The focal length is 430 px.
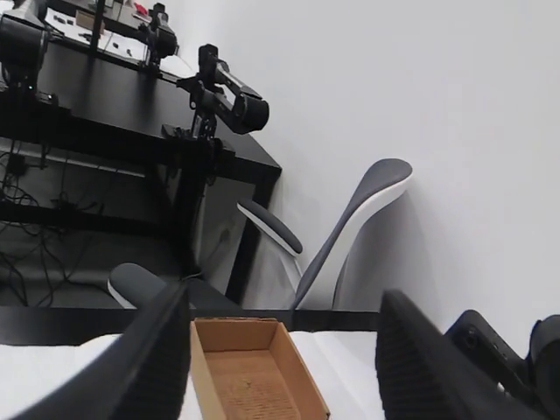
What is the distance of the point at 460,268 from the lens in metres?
0.689

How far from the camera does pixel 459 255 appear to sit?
2.273ft

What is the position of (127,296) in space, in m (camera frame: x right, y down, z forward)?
(-0.193, 0.132, 0.547)

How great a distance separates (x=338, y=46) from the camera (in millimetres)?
1002

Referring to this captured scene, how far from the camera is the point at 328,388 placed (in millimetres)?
496

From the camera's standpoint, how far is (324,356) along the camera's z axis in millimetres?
547

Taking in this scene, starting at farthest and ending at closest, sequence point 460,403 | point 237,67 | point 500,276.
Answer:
point 237,67 → point 500,276 → point 460,403

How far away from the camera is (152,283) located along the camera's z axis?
0.586 m

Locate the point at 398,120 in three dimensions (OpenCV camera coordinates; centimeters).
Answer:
(22.3, -13.5, 82.1)

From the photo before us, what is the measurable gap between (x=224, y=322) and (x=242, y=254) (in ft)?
2.182

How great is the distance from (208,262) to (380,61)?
2.582 feet

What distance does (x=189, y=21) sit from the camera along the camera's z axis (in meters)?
1.855

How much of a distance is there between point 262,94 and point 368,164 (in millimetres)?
524

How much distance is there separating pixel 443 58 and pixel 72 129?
0.719m

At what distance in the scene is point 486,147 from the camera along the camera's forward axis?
0.672m

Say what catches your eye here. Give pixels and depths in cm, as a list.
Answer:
- box (204, 371): 42.7 cm

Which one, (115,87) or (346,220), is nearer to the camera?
(346,220)

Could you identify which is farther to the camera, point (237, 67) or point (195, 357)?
point (237, 67)
